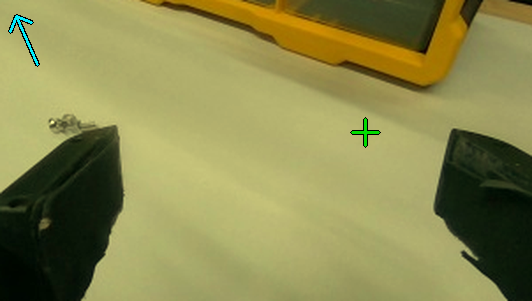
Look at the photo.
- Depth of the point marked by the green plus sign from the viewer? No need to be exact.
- 26 cm
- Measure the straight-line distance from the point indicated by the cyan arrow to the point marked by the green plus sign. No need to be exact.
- 34 cm
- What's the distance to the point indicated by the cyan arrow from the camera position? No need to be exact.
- 35 cm
